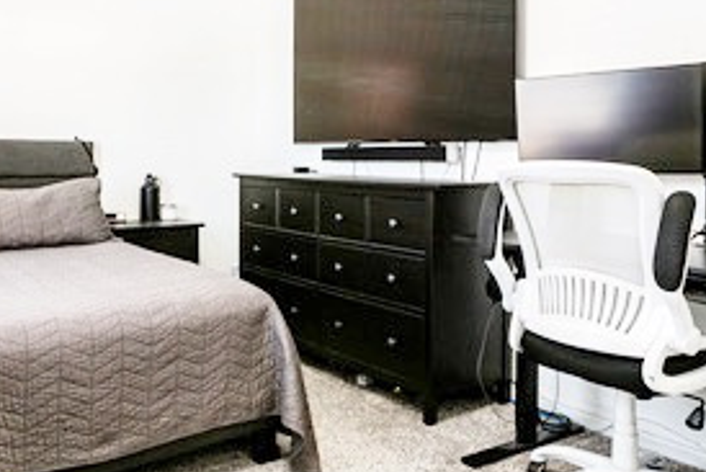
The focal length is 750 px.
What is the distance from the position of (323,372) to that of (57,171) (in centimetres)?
182

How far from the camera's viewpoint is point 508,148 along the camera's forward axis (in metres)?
3.39

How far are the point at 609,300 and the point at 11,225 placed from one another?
101 inches

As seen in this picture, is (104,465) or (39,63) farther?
(39,63)

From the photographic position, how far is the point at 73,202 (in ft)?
11.7

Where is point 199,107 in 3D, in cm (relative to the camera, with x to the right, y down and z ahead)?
(-99, -82, 471)

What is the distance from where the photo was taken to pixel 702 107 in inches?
96.8

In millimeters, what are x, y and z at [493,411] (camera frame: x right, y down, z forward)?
(583, 744, 3244)

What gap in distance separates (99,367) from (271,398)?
2.08ft

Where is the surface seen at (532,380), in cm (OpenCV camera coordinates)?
(65, 53, 282)

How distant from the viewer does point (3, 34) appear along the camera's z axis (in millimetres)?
3920

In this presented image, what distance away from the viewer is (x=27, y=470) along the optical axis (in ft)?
6.70

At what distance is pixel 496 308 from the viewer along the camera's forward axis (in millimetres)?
3321

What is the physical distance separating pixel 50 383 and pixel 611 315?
157 cm

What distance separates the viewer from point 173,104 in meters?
4.59

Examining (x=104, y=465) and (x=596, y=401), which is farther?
(x=596, y=401)

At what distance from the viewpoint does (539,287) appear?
89.2 inches

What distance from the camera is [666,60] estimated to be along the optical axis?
9.08ft

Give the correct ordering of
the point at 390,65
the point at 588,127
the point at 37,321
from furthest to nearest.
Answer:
the point at 390,65 → the point at 588,127 → the point at 37,321

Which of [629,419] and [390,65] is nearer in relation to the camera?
[629,419]

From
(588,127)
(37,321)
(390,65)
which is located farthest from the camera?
(390,65)

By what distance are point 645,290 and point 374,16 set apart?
2291 millimetres

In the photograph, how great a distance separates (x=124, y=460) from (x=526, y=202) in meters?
1.42
